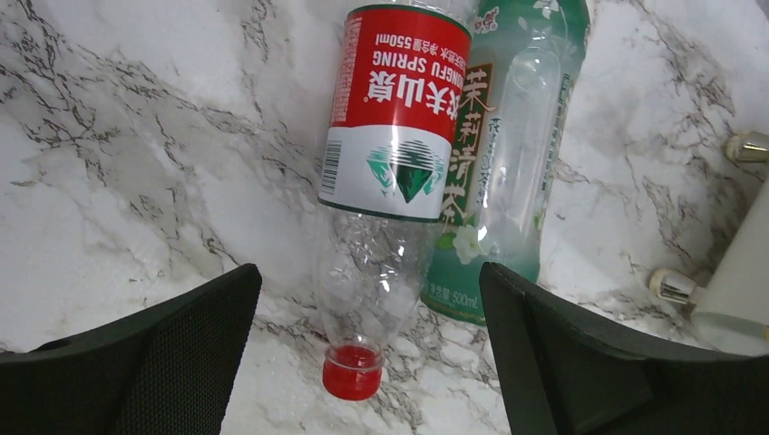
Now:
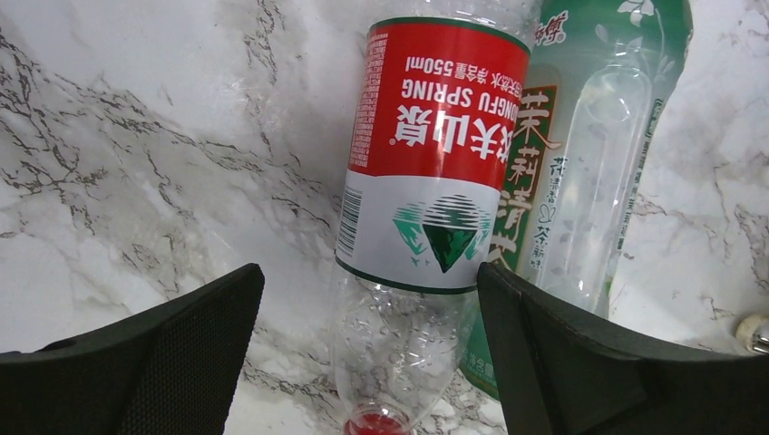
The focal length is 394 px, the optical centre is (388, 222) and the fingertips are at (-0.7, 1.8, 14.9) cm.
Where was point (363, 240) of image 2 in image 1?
[342, 179]
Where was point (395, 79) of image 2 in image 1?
[368, 51]
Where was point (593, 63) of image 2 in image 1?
[517, 46]
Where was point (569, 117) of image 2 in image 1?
[501, 86]
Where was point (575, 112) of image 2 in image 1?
[506, 83]
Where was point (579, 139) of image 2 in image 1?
[509, 103]
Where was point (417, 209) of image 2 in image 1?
[385, 151]
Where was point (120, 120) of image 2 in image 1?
[132, 86]
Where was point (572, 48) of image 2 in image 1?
[502, 35]
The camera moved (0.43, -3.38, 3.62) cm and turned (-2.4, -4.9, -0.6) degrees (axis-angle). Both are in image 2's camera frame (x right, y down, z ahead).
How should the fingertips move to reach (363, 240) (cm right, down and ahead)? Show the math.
Same point in image 1: (342, 179)
Lens distortion: small
Corrected for the turn = (342, 179) rotated by (2.4, 4.9, 0.6) degrees = (376, 162)
Parallax in y = 162 - 240 = -78 px
Pixels from centre = 162 - 222 = -60 px
Depth = (focal length × move down - pixels from centre × move ahead) / parallax = (394 × (-3.38) - (-60) × 3.62) / (-78) = (-1331.72 - (-217.2)) / (-78) = -1114.52 / (-78) = 14.3 cm
Right of the camera = (x - centre x) × depth / focal length = (363 - 388) × 14.3 / 394 = -0.9 cm
Down from the camera = (y - centre y) × depth / focal length = (240 - 222) × 14.3 / 394 = 0.7 cm
Offset = (right, down, depth) - fingertips = (-0.9, 0.7, 14.3) - (-0.7, 1.8, 14.9) = (-0.2, -1.1, -0.6) cm
If I closed now, would that point be between the fingertips? maybe
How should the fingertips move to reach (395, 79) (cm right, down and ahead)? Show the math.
Same point in image 1: (368, 51)
Lens distortion: small
Corrected for the turn = (368, 51) rotated by (2.4, 4.9, 0.6) degrees = (404, 31)
Parallax in y = 31 - 79 = -48 px
Pixels from centre = 31 - 222 = -191 px
Depth = (focal length × move down - pixels from centre × move ahead) / parallax = (394 × (-3.38) - (-191) × 3.62) / (-48) = (-1331.72 - (-691.42)) / (-48) = -640.3 / (-48) = 13.3 cm
Right of the camera = (x - centre x) × depth / focal length = (395 - 388) × 13.3 / 394 = 0.2 cm
Down from the camera = (y - centre y) × depth / focal length = (79 - 222) × 13.3 / 394 = -4.8 cm
Offset = (right, down, depth) - fingertips = (0.2, -4.8, 13.3) - (-0.7, 1.8, 14.9) = (0.9, -6.6, -1.6) cm
If I closed now, would that point be between the fingertips? no
